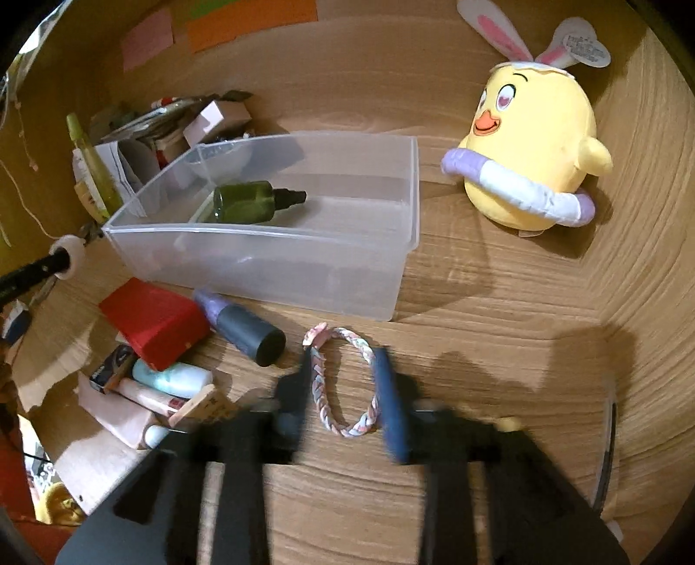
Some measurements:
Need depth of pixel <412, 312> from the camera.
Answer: around 186 millimetres
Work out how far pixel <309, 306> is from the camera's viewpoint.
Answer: around 192 millimetres
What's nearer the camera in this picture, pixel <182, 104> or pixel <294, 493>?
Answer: pixel <294, 493>
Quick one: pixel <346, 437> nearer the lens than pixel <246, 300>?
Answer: yes
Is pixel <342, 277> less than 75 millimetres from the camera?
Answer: no
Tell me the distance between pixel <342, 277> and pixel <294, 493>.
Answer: around 128 millimetres
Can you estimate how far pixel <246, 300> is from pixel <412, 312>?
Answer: around 128 millimetres
